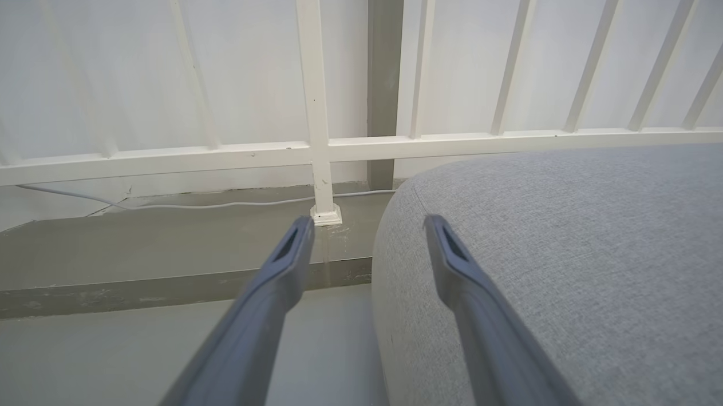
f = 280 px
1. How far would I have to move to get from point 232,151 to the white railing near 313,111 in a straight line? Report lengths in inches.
About 7.1 inches, straight-line.
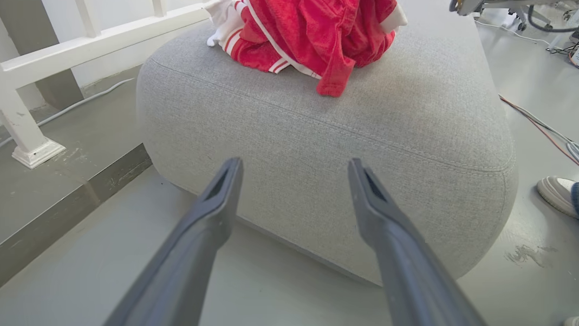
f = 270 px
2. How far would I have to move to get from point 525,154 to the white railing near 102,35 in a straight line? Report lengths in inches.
About 50.2 inches, straight-line.
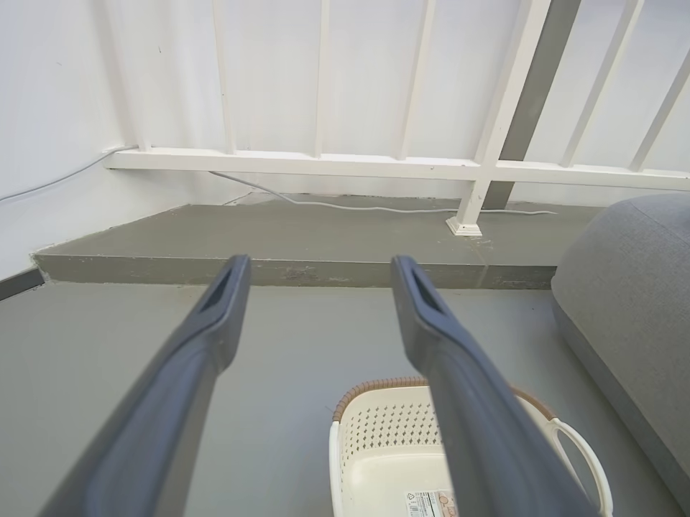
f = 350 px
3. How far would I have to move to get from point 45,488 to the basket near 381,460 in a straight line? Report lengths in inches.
About 18.6 inches, straight-line.
